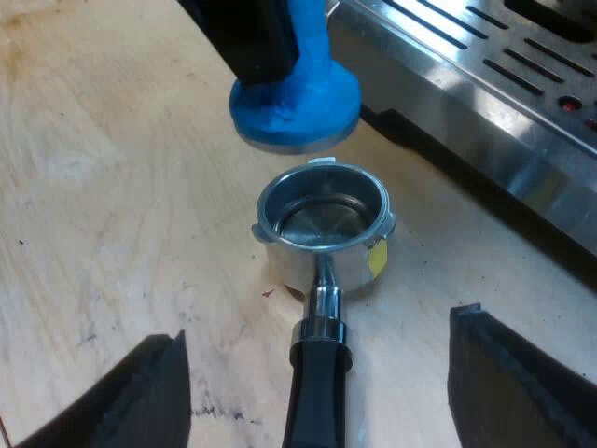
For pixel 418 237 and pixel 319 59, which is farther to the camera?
pixel 418 237

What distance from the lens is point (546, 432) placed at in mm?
79

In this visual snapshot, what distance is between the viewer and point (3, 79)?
393 mm

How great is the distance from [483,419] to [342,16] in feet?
0.906

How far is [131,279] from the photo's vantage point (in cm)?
28.1

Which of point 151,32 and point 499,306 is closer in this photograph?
point 499,306

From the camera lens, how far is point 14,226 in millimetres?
306

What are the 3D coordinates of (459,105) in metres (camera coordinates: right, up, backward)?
(0.074, 0.063, -0.280)

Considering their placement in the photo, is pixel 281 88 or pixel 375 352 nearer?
pixel 281 88

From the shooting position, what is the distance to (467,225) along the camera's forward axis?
295mm

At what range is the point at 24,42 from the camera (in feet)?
1.385

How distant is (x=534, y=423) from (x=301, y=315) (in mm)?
186

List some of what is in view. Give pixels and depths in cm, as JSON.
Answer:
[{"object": "metal holder", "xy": [325, 219], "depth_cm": 27.6}, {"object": "blue tamper", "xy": [297, 103], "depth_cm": 20.0}]

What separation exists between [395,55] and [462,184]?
0.258ft

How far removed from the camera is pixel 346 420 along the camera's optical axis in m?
0.232

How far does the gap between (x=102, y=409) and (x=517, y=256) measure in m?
0.243

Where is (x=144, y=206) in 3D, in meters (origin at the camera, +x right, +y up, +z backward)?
(-0.089, 0.015, -0.312)

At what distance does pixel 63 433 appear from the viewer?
74 mm
